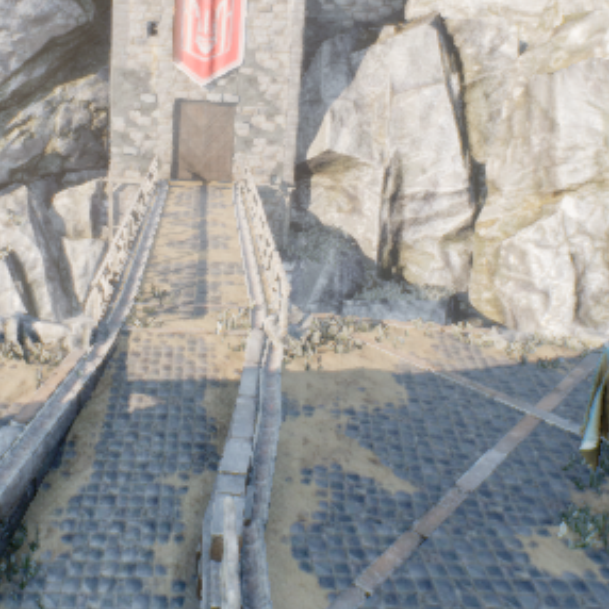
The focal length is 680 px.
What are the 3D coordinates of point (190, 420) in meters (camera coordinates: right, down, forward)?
(-2.23, 2.10, 13.55)

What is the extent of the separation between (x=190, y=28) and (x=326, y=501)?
25000 millimetres

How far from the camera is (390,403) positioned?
1397 centimetres

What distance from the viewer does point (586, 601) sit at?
384 inches

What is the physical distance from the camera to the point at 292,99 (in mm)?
31740

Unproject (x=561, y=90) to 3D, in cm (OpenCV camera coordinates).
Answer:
(1048, -891, 2797)

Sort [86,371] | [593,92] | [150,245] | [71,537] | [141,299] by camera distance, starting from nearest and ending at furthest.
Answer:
[71,537], [86,371], [141,299], [150,245], [593,92]

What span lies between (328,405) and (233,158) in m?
21.2

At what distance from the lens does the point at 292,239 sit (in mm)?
34231

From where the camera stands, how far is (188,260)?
818 inches

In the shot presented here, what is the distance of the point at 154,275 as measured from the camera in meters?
19.3

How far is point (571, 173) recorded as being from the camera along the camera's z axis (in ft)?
89.8

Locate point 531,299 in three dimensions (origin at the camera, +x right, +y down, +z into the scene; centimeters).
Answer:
(856, -47, 2762)

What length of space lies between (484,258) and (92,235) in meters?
18.3

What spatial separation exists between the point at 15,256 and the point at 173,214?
9.81m

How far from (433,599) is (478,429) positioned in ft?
14.7

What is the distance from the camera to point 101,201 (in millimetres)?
33503

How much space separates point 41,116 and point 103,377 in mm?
21538

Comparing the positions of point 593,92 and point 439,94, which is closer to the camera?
point 593,92

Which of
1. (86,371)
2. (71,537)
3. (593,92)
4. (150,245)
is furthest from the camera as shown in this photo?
(593,92)

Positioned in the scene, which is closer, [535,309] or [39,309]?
[535,309]

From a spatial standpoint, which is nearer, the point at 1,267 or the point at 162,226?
the point at 162,226

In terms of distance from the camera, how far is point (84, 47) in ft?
104
